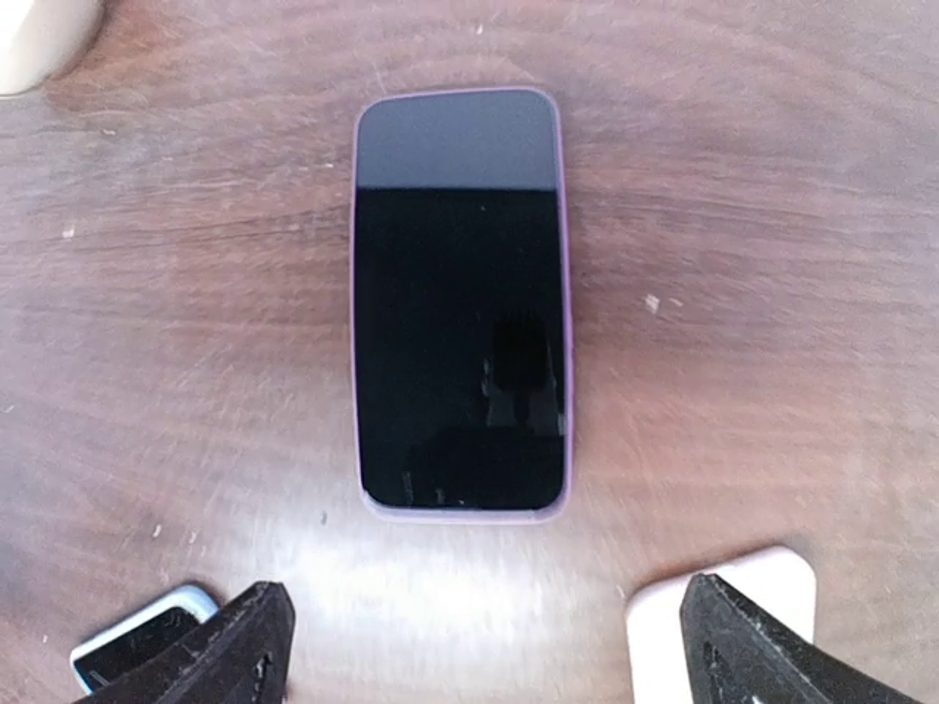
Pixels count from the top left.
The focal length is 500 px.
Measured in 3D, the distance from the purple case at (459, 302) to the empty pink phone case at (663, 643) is 15 centimetres.
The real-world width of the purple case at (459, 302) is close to 7 centimetres.
